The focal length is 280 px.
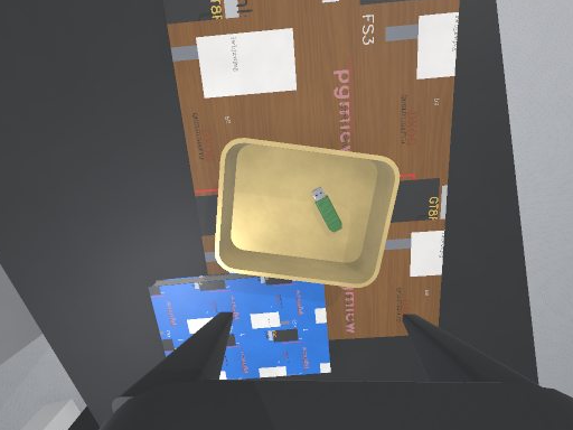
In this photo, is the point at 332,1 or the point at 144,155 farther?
the point at 144,155

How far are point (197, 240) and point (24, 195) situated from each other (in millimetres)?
207

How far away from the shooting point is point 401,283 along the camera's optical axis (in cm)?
33.8

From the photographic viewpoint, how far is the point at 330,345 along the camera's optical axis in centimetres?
36.3

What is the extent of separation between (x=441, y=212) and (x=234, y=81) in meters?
0.27

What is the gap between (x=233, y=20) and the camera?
0.28 metres

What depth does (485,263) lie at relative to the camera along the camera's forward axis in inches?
13.07

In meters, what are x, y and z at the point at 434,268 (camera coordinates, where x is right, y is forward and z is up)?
(0.181, 0.332, -0.065)

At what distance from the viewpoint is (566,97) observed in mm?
1148

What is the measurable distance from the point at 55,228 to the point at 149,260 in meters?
0.12

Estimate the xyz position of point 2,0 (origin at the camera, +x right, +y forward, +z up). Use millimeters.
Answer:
(-280, 285, 211)

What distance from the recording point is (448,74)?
0.937 ft

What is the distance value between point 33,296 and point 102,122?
0.807ft

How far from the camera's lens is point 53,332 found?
0.37 m

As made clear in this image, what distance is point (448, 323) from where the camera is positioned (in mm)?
351
